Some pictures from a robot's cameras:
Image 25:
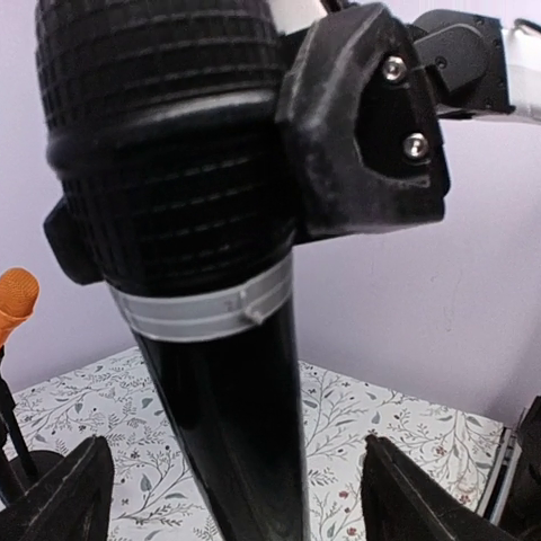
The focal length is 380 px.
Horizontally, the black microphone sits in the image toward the left.
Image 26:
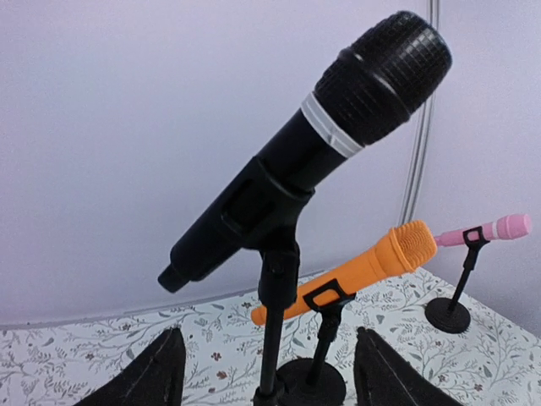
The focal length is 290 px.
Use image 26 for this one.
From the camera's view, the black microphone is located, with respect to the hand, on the right.
